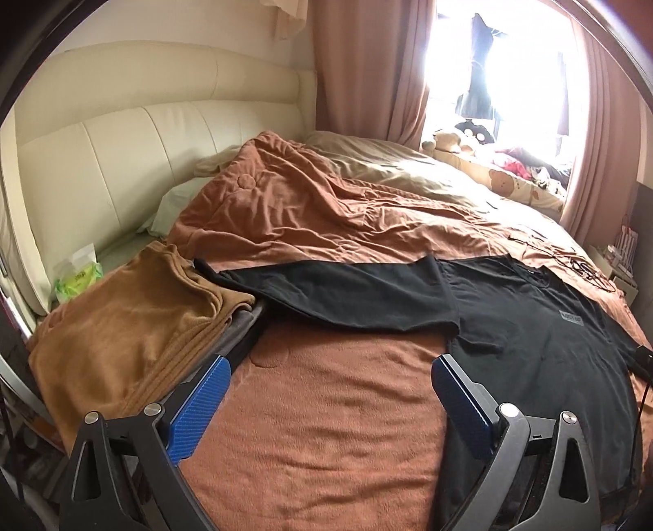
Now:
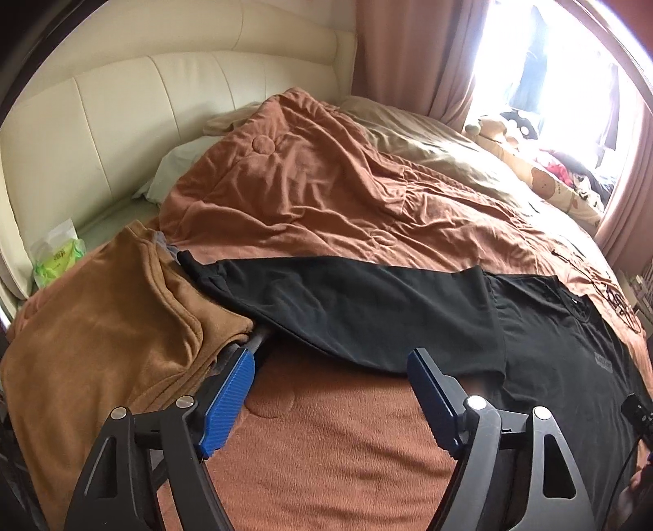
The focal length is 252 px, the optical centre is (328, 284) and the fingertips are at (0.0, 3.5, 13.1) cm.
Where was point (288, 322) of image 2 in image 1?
[279, 297]
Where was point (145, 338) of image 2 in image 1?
[177, 311]
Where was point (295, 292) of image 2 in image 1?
[282, 285]
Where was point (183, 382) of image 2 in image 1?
[211, 328]
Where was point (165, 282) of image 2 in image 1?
[188, 277]
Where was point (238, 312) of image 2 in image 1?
[244, 291]
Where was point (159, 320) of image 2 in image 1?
[187, 300]
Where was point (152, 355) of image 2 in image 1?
[186, 314]
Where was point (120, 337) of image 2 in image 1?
[155, 314]
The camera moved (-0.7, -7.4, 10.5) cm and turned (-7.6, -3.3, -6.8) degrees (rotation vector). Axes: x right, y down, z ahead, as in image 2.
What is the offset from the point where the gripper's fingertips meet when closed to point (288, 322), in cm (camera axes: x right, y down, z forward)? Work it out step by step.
In image 1: (279, 297)
Lens distortion: small
Corrected for the turn = (279, 297) rotated by (7.6, 3.3, 6.8) degrees = (295, 259)
Parallax in y = 259 − 322 = -63 px
Pixels from centre = 259 − 284 = -25 px
Depth = (focal length × move down − pixels from centre × move ahead) ÷ parallax = (252 × (-7.4) − (-25) × 10.5) ÷ (-63) = (-1864.8 − (-262.5)) ÷ (-63) = -1602.3 ÷ (-63) = 25.4 cm
Right of the camera = (x − centre x) × depth ÷ focal length = (288 − 328) × 25.4 ÷ 252 = -4.0 cm
Down from the camera = (y − centre y) × depth ÷ focal length = (322 − 284) × 25.4 ÷ 252 = 3.8 cm
Offset = (right, down, depth) − fingertips = (-4.0, 3.8, 25.4) − (0.0, 3.5, 13.1) = (-4.0, 0.3, 12.3) cm
Between the fingers? no
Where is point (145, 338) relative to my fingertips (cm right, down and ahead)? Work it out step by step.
In image 1: (177, 311)
Lens distortion: too large to triangulate
Depth by eye ≈ 18.9 cm
Right of the camera ≈ -17.4 cm
Down from the camera ≈ 5.1 cm
Offset = (right, down, depth) − fingertips = (-17.4, 5.1, 18.9) − (0.0, 3.5, 13.1) = (-17.4, 1.6, 5.8) cm
Between the fingers? no
